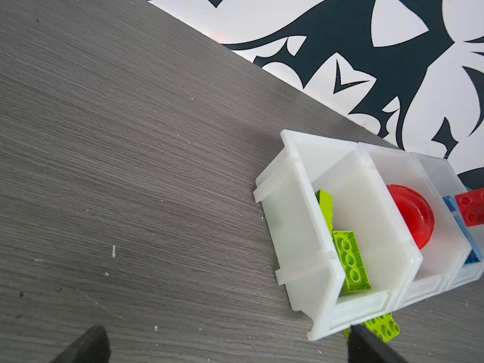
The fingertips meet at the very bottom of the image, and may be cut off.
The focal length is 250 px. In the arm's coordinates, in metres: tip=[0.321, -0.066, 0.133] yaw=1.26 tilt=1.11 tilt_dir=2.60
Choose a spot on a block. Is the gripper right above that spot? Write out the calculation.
Block: pixel (345, 239)
Where the gripper would land: (154, 360)
Offset right in the image ≈ 0.198 m
Offset up in the image ≈ 0.114 m
Image right, in the arm's axes = (cos(yaw), sin(yaw)) = (cos(1.26), sin(1.26)) = (0.306, 0.952)
Image up, in the arm's axes = (-sin(yaw), cos(yaw)) = (-0.952, 0.306)
Move = offset right × image right + offset up × image up = 0.198 × (0.306, 0.952) + 0.114 × (-0.952, 0.306) = (-0.048, 0.223) m
Goal = tip + move = (0.321, -0.066) + (-0.048, 0.223) = (0.273, 0.157) m
Length of the move = √((-0.048)² + 0.223²) = 0.228 m
Lined up (within 0.02 m)? 0.228 ≥ 0.02, so no
